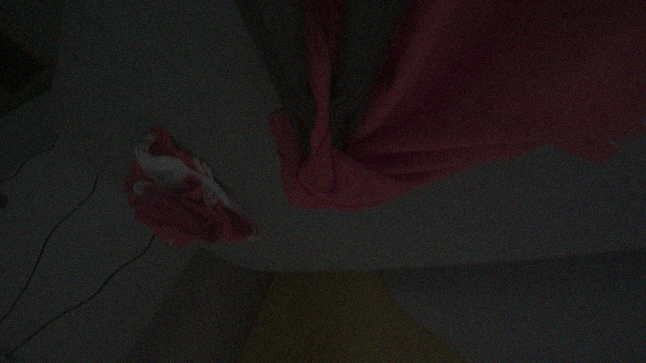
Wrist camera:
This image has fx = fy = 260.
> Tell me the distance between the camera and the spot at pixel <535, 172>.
Around 16.9cm.
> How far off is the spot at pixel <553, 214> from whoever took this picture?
Around 19.6cm.
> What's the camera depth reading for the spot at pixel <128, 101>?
Around 25.9cm.
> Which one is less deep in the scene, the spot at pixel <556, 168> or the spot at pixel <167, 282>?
The spot at pixel <556, 168>.
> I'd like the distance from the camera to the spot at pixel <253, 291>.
Around 71.6cm.
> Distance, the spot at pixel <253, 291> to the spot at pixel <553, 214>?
Around 69.9cm.
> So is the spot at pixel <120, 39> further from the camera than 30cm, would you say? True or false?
False.
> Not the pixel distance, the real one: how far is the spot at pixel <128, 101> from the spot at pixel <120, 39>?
Around 7.1cm.
